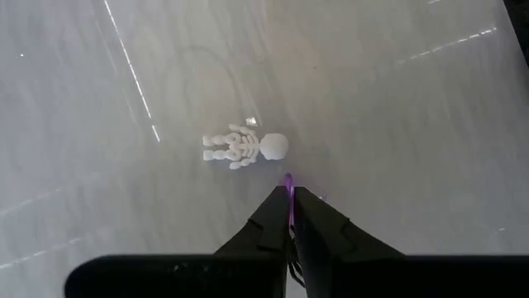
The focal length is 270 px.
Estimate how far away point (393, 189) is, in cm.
12.3
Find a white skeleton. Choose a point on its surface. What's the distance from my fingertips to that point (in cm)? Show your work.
Where the fingertips would meet: at (291, 198), depth ≈ 11.0 cm
White skeleton: at (245, 145), depth ≈ 11.2 cm
Forward = object depth - fingertip depth = 11.2 - 11.0 = 0.2 cm
Right of the fingertips ≈ -1.9 cm
Down from the fingertips ≈ -2.2 cm
Distance = √(forward² + right² + down²) = √(0.2² + (-1.9)² + (-2.2)²) = 2.9 cm
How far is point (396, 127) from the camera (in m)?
0.12
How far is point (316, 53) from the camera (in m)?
0.12
